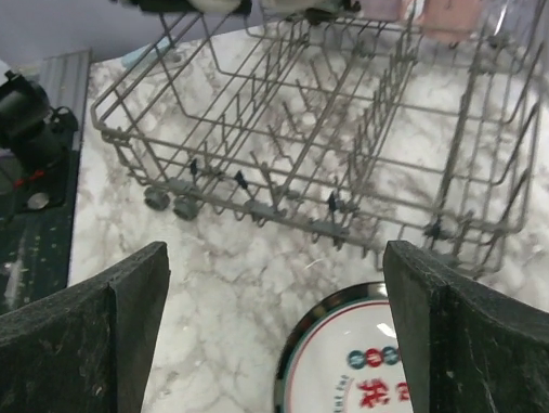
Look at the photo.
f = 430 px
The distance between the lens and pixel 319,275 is 500 mm.
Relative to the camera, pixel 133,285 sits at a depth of 117 mm.
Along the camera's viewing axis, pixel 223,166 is 622 mm out.
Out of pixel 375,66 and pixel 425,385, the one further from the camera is pixel 375,66.
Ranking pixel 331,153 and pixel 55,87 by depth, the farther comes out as pixel 55,87.
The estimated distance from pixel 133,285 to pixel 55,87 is 807 mm.
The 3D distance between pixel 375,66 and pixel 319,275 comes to 393 mm.
